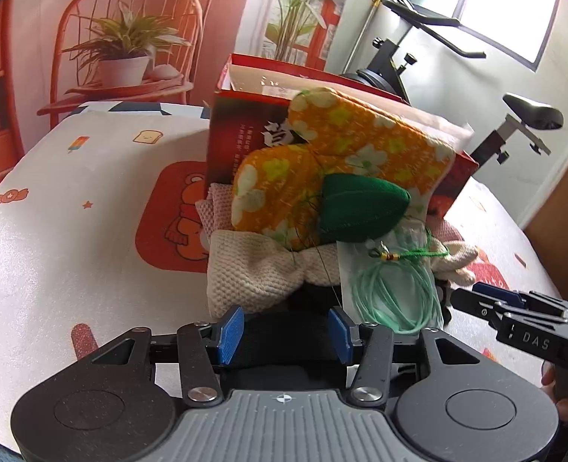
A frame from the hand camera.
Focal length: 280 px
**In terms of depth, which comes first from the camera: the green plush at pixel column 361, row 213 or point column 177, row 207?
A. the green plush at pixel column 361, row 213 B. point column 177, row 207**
A.

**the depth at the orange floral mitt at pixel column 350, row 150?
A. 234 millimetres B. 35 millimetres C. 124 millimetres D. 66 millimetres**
A.

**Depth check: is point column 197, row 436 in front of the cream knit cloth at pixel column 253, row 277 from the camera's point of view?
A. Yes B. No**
A.

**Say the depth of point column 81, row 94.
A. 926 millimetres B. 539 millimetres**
B.

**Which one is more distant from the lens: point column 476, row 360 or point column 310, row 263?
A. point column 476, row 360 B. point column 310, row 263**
B.

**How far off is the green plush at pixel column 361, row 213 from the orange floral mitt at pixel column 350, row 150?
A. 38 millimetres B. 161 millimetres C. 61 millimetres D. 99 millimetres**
C.

